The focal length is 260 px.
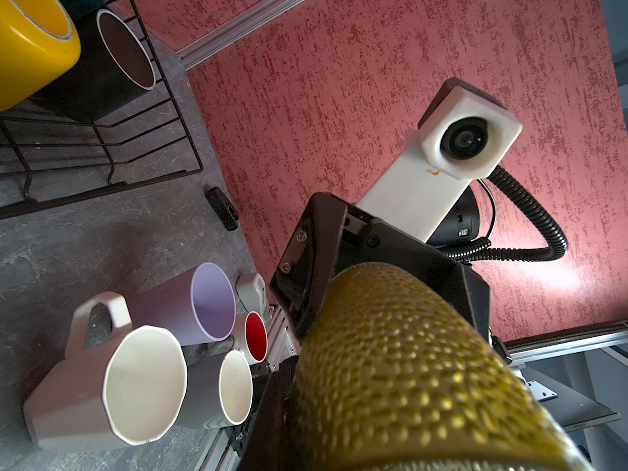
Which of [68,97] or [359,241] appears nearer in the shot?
[359,241]

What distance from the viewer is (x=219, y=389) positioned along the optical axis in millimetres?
307

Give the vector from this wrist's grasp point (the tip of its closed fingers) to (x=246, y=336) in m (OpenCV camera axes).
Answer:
(-0.105, 0.107, 0.340)

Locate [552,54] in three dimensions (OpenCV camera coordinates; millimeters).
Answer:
(542, -387, 654)

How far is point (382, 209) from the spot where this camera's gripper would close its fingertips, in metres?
0.114

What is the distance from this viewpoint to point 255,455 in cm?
6.0

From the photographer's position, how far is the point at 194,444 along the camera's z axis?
36.9 cm

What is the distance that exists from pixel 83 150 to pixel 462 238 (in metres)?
0.456

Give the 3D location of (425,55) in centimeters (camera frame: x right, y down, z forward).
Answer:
(27.1, -41.6, 67.7)

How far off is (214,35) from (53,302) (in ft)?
2.346

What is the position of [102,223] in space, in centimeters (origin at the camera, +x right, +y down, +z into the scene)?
(-27.9, -1.5, 32.5)

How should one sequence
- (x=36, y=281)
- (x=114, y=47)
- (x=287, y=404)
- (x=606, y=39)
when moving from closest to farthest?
(x=287, y=404) → (x=36, y=281) → (x=114, y=47) → (x=606, y=39)

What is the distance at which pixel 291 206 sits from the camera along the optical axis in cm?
77.7

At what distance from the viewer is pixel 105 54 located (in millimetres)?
257

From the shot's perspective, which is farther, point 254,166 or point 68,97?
point 254,166

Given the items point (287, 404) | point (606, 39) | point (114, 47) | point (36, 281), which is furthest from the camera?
point (606, 39)

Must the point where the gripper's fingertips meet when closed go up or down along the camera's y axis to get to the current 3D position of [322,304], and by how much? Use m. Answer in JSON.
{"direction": "up", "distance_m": 0.026}

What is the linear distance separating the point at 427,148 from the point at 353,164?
2.008ft

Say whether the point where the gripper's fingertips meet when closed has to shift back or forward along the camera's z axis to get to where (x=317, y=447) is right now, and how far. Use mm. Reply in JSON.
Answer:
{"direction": "back", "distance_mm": 33}

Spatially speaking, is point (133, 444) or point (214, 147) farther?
point (214, 147)

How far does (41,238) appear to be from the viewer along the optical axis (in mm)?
253

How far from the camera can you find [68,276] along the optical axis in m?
0.268

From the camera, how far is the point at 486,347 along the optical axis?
0.071 m

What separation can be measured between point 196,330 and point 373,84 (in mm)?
686

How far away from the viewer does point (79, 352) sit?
21.2 centimetres

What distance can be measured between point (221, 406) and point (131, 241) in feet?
0.804

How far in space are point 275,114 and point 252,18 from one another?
0.225 m
